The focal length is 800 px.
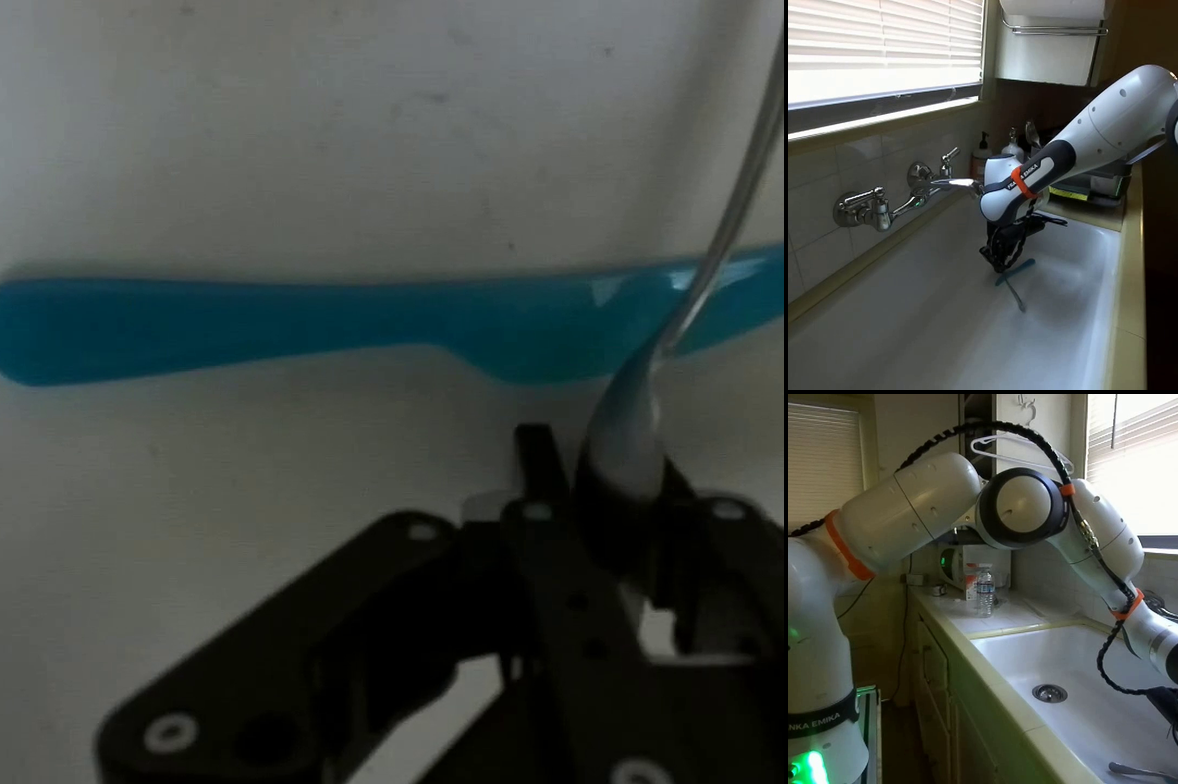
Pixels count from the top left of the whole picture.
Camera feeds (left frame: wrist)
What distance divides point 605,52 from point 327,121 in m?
0.06

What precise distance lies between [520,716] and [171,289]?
114 millimetres

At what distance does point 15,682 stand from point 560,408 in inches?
5.61

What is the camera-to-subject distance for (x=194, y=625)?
0.619ft

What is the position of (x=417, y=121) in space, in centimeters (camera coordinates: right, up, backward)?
(0.5, 5.4, -15.8)

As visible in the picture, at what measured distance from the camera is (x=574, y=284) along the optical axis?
0.16 metres

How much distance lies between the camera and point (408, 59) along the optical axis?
0.15 meters

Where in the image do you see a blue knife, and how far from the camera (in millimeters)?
[257, 322], 166 millimeters

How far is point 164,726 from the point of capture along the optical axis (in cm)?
8.4

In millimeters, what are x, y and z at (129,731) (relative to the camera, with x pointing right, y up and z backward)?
(-27, -35, -83)

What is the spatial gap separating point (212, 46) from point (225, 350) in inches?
2.34

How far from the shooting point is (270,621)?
100 mm

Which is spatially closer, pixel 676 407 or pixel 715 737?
pixel 715 737

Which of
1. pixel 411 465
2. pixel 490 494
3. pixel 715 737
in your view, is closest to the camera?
pixel 715 737

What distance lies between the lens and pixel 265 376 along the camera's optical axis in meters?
0.17

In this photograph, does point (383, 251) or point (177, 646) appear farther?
point (177, 646)

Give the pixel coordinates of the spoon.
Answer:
[718, 252]

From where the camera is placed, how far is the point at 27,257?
0.550 ft

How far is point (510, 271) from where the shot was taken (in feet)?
0.54
